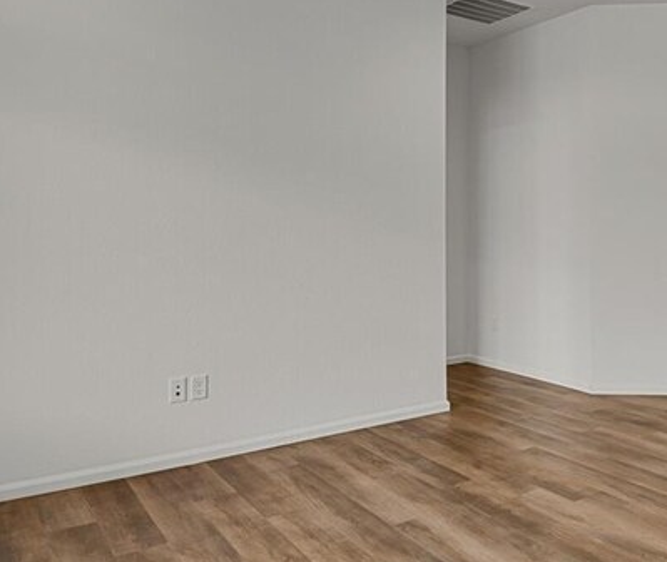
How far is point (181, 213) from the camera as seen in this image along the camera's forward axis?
3.16 metres

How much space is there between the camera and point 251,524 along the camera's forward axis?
2601 mm

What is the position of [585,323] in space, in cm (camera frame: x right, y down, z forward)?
(181, 30, 445)

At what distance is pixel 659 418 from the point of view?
376 cm

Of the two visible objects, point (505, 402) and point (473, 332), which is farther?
point (473, 332)

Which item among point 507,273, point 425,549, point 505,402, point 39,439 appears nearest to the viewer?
point 425,549

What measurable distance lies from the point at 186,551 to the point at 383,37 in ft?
9.32

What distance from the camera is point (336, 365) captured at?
3667 millimetres

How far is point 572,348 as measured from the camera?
4.58 meters

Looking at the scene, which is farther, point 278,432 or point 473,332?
point 473,332

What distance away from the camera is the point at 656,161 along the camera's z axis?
4.25 meters

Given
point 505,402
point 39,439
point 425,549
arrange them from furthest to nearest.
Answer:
point 505,402 → point 39,439 → point 425,549

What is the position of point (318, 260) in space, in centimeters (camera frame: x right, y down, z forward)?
(-8, -12, 356)

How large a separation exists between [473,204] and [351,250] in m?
2.21

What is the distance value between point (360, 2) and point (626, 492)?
2896 mm

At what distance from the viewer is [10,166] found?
282cm

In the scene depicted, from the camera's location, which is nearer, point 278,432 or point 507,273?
point 278,432

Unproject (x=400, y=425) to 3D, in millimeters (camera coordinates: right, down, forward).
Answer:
(400, 839, 3798)

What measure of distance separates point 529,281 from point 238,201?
2648 mm

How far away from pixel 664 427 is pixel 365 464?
180cm

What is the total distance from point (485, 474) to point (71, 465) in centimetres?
186

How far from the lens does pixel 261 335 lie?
3.42m

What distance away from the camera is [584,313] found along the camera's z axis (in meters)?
4.46
